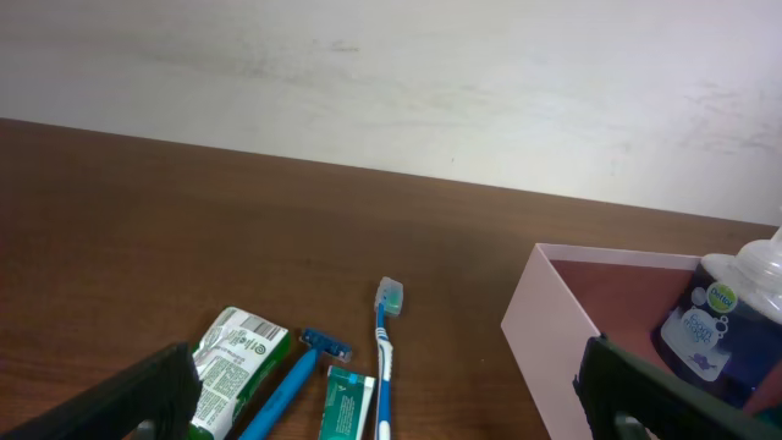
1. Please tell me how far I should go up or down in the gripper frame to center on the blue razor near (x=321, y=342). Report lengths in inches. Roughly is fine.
The TCP, moving up or down in the tool frame to center on the blue razor near (x=321, y=342), needs to go 6 inches down.
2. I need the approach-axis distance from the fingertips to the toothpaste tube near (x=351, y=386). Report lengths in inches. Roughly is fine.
5 inches.
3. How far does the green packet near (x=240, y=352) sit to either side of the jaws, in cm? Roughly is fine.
10 centimeters left.
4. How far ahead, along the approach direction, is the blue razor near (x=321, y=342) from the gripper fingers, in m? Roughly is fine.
Around 0.16 meters forward.
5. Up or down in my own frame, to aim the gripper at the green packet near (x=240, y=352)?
To aim directly at the green packet near (x=240, y=352), the end effector must shift, in its own frame, down.
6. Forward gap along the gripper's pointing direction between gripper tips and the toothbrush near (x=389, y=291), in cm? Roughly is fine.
22 centimeters in the pointing direction.
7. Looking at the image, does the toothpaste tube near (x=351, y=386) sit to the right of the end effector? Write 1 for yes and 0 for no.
0
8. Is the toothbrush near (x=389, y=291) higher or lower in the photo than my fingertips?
In the photo, the toothbrush near (x=389, y=291) appears higher than the fingertips.
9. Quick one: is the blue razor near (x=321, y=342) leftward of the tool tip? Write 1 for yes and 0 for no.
1
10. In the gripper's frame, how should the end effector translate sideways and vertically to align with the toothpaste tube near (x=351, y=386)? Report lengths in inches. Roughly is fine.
The gripper should go 1 inch left and 6 inches down.
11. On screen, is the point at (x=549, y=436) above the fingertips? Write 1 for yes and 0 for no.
0.
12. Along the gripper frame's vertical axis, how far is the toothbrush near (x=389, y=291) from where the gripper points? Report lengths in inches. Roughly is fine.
In the tool frame, the vertical correction needed to align with the toothbrush near (x=389, y=291) is 6 inches down.
